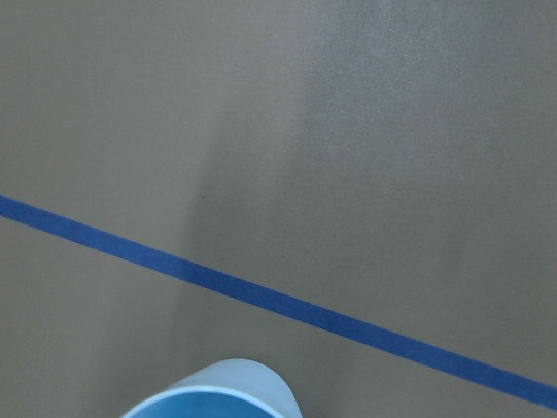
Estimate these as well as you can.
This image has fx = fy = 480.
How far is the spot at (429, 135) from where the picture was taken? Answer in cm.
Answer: 22.8cm
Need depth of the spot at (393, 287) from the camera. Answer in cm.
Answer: 22.5cm
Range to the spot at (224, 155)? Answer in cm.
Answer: 23.3cm
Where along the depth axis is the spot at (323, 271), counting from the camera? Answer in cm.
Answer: 22.8cm
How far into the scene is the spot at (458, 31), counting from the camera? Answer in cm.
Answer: 23.0cm
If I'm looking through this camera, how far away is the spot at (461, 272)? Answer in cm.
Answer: 22.4cm
